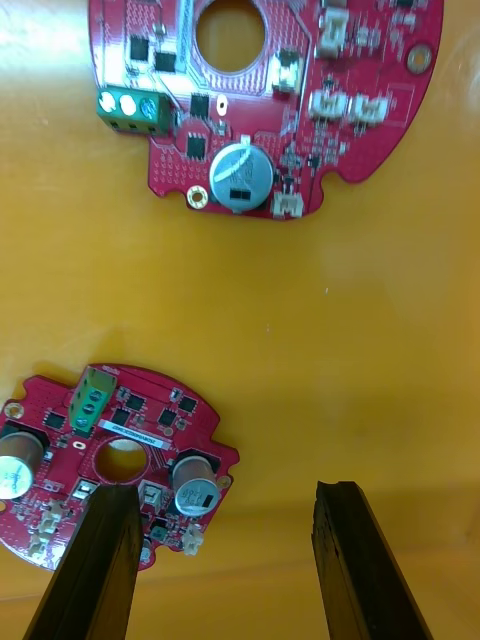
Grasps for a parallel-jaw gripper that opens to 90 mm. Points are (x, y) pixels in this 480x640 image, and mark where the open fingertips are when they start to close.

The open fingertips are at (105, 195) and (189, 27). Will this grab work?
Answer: Yes

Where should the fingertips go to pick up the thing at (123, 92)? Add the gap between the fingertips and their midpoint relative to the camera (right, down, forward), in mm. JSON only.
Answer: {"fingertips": [[130, 175], [149, 45]], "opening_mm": 33, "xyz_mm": [-24, -53, 105]}

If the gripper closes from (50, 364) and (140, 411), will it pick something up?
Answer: Yes

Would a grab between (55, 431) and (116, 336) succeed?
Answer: No

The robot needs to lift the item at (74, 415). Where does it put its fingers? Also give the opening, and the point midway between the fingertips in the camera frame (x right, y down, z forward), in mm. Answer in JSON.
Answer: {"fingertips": [[48, 369], [138, 414]], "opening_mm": 34, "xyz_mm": [-47, 28, 136]}

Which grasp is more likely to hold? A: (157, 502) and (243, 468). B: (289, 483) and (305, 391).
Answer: A

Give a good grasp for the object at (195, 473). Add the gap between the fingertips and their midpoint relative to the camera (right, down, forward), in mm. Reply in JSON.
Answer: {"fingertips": [[148, 473], [244, 498]], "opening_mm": 38, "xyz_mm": [-13, 67, 150]}

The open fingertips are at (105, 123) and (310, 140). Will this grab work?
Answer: No

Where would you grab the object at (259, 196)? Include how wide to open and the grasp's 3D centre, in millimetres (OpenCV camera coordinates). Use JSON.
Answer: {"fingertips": [[175, 168], [309, 185]], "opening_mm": 38, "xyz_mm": [3, -37, 110]}

